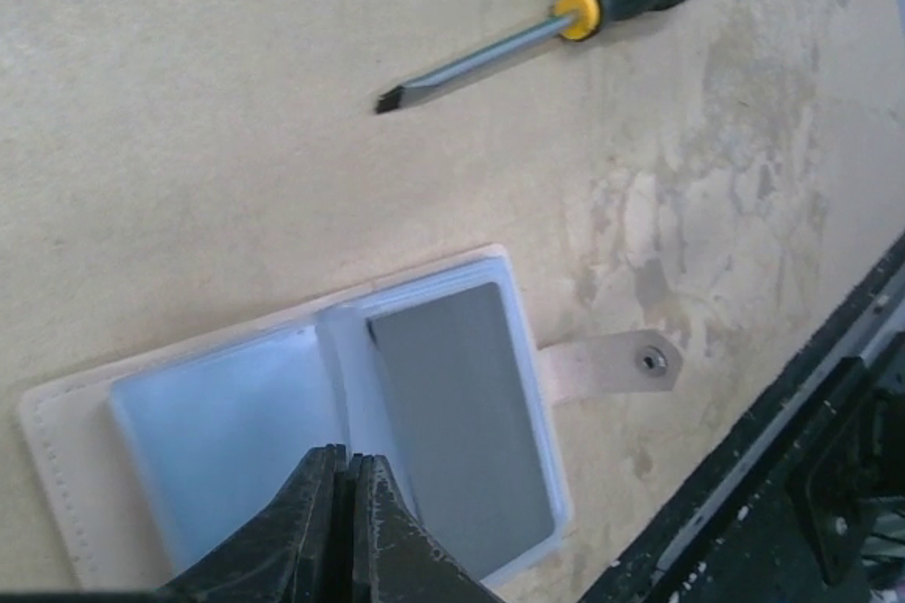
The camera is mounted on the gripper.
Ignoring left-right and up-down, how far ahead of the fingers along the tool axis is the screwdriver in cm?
Approximately 17.7 cm.
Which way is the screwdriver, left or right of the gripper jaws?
Right.
